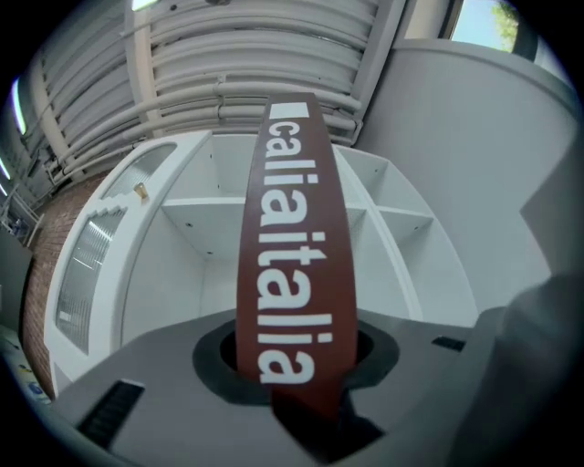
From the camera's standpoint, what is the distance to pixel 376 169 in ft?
1.645

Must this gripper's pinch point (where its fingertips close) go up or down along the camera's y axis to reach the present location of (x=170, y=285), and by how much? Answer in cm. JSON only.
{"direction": "down", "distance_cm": 4.1}

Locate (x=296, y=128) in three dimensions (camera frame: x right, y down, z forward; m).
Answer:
(0.002, -0.081, 0.090)

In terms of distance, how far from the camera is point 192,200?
197mm

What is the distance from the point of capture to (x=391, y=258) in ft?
0.662

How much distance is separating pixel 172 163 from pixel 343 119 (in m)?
1.098

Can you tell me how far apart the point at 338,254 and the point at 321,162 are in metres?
0.056

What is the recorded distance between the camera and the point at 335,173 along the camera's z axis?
2.95 inches

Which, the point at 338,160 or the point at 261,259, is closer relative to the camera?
the point at 261,259

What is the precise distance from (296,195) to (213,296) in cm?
38.6

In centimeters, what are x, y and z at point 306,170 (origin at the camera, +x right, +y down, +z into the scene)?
(0.8, -3.7, 7.6)

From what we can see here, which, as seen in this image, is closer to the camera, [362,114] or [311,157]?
[311,157]

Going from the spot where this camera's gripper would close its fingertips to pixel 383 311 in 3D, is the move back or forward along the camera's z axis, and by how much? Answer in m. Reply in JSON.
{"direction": "forward", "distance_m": 0.095}

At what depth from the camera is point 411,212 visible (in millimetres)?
295

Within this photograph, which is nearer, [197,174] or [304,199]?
[304,199]

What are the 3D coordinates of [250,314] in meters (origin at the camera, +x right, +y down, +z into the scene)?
(-0.018, 0.035, 0.053)

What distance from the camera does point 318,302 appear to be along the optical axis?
5.4 cm

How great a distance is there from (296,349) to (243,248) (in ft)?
0.166

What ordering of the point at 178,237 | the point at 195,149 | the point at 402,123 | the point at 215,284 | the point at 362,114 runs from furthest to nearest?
the point at 362,114
the point at 402,123
the point at 215,284
the point at 195,149
the point at 178,237

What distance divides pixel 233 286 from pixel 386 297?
1.196ft

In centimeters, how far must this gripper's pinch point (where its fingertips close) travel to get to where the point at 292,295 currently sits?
6.2

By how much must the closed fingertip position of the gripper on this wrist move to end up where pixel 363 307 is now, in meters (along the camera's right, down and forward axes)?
(0.146, 0.110, 0.150)

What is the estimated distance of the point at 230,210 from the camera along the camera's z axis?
0.717ft

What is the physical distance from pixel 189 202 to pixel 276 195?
20.5 cm

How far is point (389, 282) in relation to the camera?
7.92 inches

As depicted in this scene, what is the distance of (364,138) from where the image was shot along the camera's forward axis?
39.45 inches

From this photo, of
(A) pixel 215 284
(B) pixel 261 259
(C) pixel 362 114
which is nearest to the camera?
(B) pixel 261 259
